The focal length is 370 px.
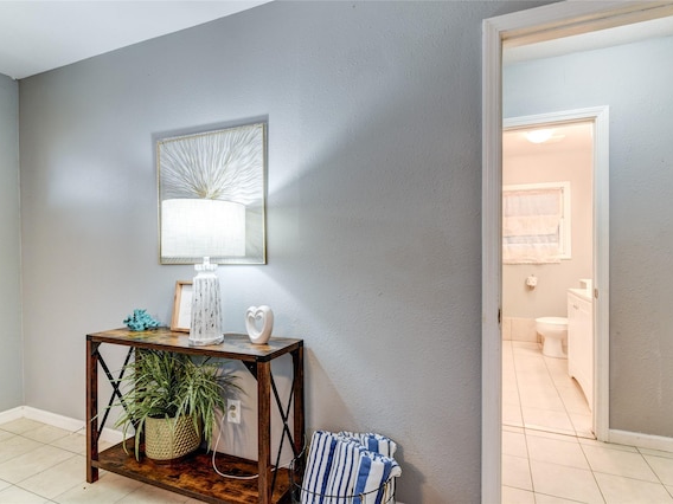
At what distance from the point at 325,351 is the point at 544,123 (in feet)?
6.35

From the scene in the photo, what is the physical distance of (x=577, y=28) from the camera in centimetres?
133

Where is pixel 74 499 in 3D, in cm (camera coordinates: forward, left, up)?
(169, 119, -113)

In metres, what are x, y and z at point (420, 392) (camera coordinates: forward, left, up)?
(1.48, -0.34, -0.57)

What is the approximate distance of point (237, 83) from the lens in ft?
6.06

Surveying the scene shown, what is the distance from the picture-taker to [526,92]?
2.29 metres

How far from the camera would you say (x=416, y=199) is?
1.50 metres

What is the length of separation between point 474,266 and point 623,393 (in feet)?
5.04

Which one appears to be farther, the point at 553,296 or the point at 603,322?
the point at 553,296

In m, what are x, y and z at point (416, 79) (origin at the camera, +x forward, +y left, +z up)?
(1.49, -0.33, 0.71)

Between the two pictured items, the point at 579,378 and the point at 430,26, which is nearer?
the point at 430,26

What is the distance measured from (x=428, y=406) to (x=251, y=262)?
1033 mm

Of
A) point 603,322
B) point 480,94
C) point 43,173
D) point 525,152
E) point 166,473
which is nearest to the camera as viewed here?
point 480,94

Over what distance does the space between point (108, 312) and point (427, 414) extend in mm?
1927

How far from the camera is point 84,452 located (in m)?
2.12

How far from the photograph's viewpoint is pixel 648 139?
80.2 inches

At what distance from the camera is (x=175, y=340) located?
1.70 metres

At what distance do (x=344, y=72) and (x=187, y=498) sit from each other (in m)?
2.06

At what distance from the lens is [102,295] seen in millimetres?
2262

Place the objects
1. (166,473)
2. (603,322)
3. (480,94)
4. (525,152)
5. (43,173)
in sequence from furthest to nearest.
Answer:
(525,152), (43,173), (603,322), (166,473), (480,94)

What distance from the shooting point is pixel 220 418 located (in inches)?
74.2

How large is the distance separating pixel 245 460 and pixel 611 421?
209cm

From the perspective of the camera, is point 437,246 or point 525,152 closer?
point 437,246
